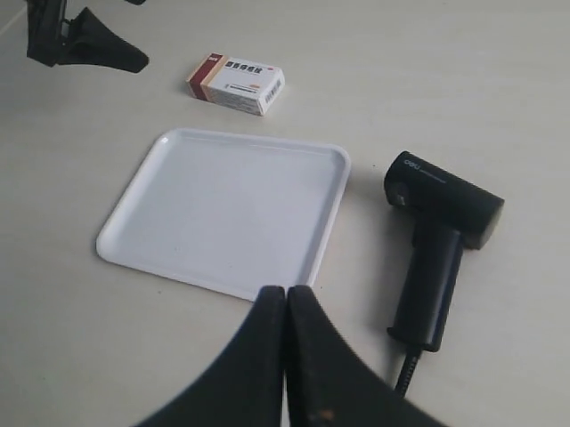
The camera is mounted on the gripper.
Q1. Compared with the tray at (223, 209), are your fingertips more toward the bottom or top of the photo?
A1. Bottom.

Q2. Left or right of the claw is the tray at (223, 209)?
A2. left

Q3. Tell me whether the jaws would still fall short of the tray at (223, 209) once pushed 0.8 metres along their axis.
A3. No.

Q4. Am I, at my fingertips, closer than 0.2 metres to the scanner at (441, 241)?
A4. No.

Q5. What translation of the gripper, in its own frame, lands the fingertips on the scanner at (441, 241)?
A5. Right by 0.131 metres, down by 0.088 metres, forward by 0.226 metres.

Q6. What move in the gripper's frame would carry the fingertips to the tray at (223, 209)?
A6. Left by 0.065 metres, down by 0.111 metres, forward by 0.355 metres.

